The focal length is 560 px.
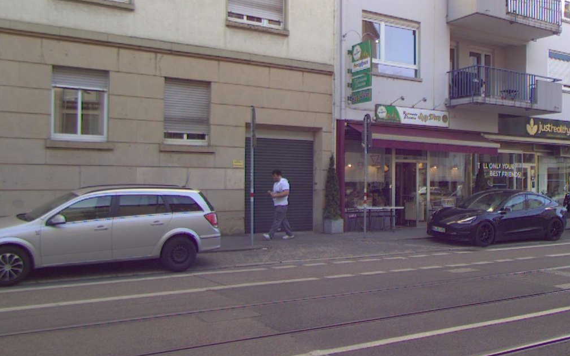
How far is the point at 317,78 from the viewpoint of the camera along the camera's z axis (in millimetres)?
16354

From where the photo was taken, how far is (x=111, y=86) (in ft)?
45.5

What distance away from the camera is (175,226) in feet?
34.9

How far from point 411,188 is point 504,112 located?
4504 millimetres

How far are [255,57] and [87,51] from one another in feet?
13.7

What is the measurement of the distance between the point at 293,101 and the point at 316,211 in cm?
315

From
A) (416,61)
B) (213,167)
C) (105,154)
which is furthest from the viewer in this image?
(416,61)

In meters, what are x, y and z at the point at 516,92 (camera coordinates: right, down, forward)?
(8.96, -3.20, 20.70)

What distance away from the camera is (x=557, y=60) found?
2141 cm

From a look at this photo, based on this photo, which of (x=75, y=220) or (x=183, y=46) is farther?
(x=183, y=46)

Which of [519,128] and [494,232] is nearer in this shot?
[494,232]

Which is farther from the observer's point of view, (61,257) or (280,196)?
(280,196)

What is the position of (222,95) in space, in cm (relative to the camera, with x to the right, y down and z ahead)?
(-160, -211, 1510)

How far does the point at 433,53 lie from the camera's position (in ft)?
60.4

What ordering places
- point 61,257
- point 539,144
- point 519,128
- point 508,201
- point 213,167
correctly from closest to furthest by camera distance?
point 61,257, point 213,167, point 508,201, point 519,128, point 539,144

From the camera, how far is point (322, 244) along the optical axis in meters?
13.3

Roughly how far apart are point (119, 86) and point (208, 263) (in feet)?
17.5

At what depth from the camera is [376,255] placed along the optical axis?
1165 cm

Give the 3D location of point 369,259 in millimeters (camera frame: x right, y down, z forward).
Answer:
(1675, 1537, 10826)

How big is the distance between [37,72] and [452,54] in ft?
45.7

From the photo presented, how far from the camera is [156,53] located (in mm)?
14314

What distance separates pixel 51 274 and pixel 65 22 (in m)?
6.19

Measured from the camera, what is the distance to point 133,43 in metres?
14.0
